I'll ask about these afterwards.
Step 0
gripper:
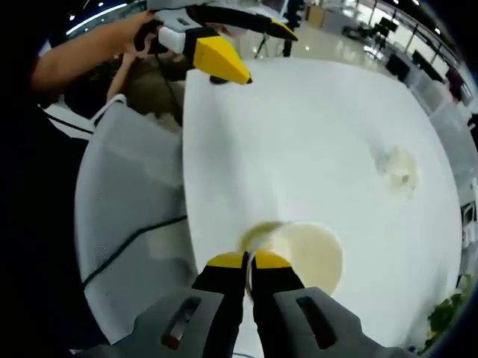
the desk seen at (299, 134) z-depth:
29.7 centimetres
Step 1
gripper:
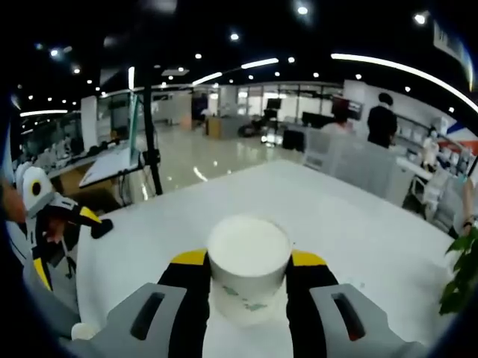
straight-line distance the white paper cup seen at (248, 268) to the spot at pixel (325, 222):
48.0 centimetres
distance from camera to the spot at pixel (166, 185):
243.5 centimetres
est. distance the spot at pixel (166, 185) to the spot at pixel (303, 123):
411.7 centimetres
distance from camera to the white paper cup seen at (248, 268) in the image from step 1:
7.8 centimetres
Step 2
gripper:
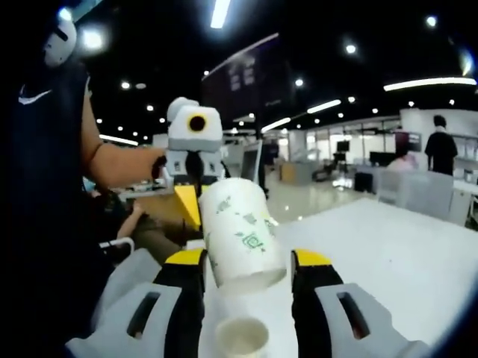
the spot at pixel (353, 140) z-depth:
457.9 centimetres
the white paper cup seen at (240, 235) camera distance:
10.2 centimetres
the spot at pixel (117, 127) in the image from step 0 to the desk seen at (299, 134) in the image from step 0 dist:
32.9 centimetres
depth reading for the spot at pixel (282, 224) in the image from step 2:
73.4 centimetres
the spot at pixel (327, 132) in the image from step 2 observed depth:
507.1 centimetres
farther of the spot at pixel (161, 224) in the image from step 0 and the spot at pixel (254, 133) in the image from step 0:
the spot at pixel (254, 133) in the image from step 0
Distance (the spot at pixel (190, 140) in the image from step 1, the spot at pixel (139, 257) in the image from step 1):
503.6 centimetres
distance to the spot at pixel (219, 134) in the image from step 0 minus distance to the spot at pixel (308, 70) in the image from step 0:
-8.4 centimetres
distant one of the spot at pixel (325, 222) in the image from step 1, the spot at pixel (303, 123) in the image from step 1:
the spot at pixel (303, 123) in the image from step 1
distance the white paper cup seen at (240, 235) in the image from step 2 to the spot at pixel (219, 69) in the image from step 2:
90.4 centimetres
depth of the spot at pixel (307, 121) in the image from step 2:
550.2 centimetres
